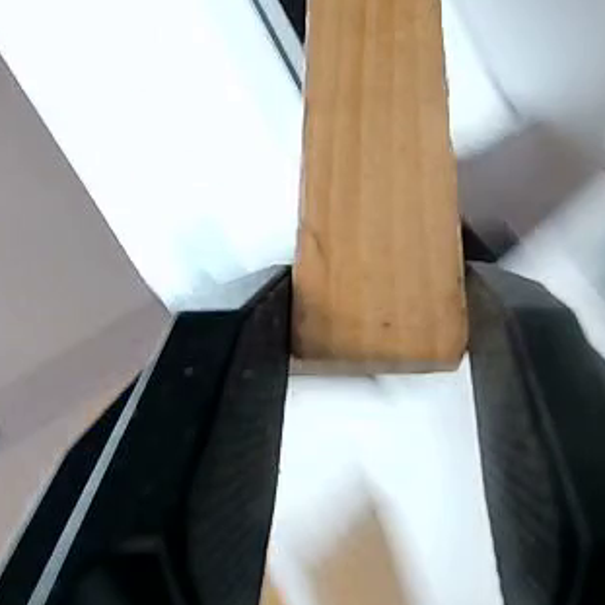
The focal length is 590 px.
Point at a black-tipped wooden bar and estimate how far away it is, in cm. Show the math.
Pixel: (370, 78)
Edges: (304, 83), (446, 83)
Size in the image = 446 - 304 = 142 px
Physical size ~ 2.8 cm
Distance from the camera = focal length * physical size / size in the image = 590 * 2.8 / 142 = 11.6 cm
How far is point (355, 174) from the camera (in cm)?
10.7
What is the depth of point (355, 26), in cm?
12.1
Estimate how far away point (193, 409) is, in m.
0.062
